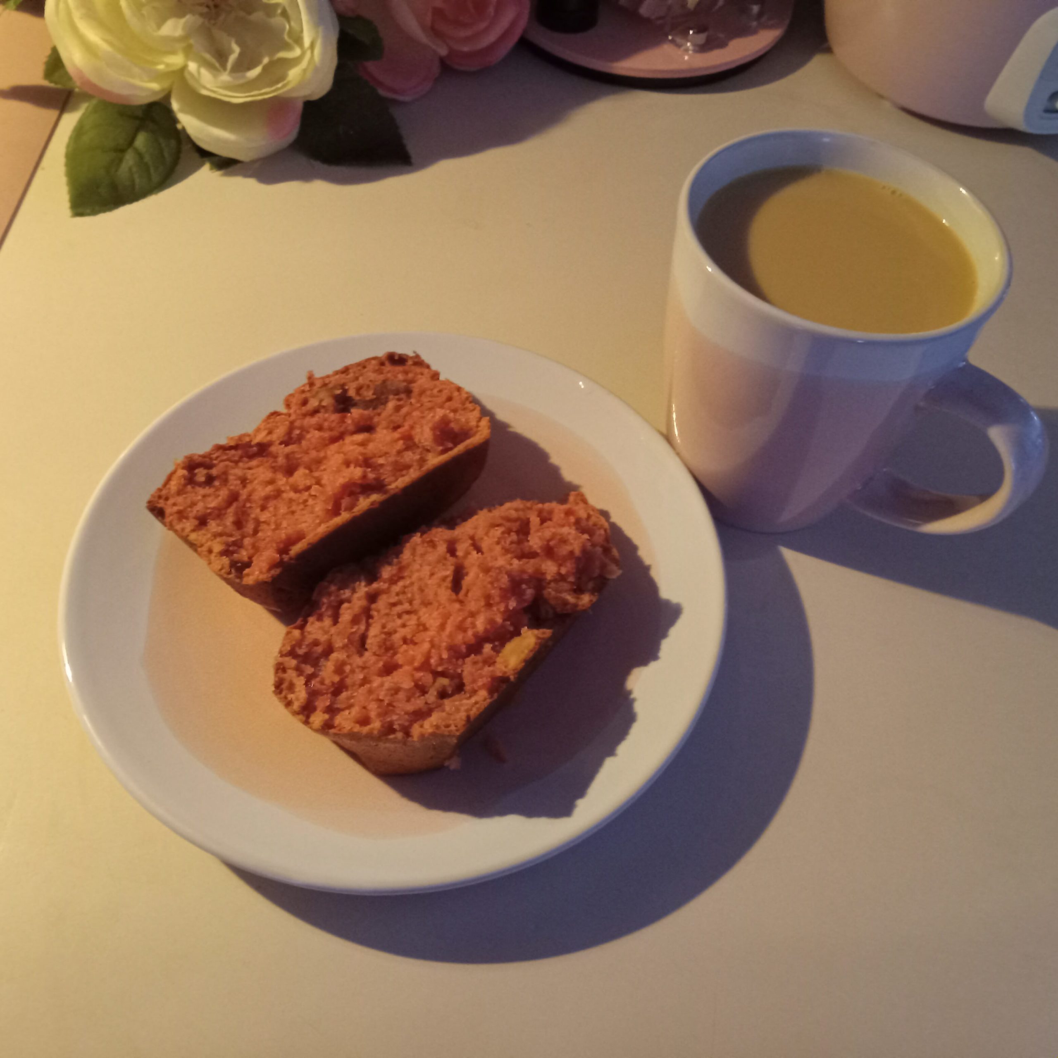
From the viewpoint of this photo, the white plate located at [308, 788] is 29 cm away.
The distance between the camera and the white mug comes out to 28 cm.
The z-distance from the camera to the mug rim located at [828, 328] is 27 cm.
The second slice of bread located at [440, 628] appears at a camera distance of 30 cm.
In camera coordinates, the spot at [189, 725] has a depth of 30 cm.
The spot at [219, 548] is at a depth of 31 cm.
